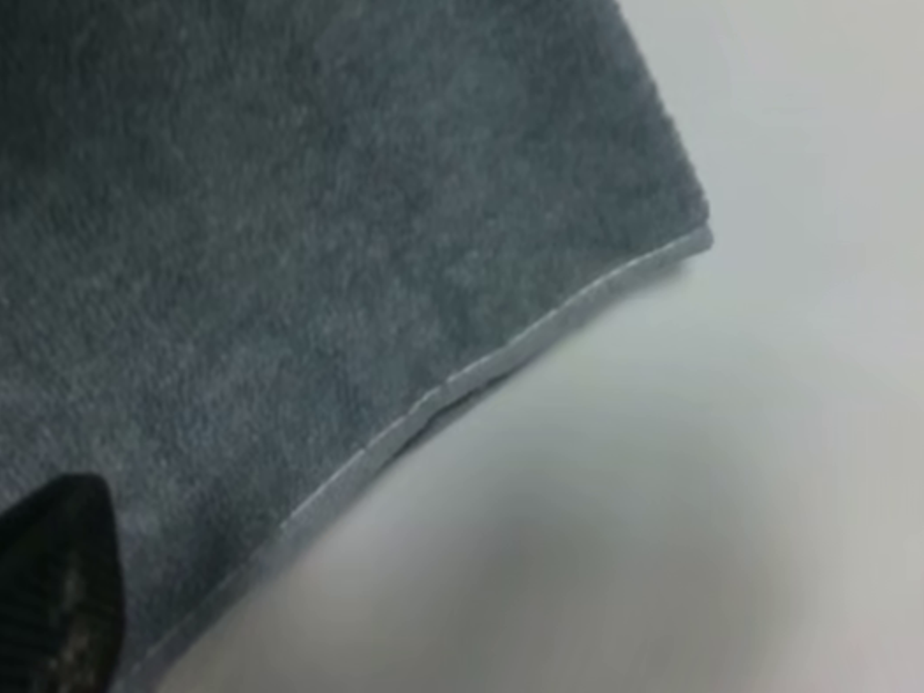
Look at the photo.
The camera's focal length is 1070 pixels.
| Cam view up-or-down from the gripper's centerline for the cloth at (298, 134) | Up |
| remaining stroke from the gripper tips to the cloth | 0.10 meters |
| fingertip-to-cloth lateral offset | Left 0.04 meters |
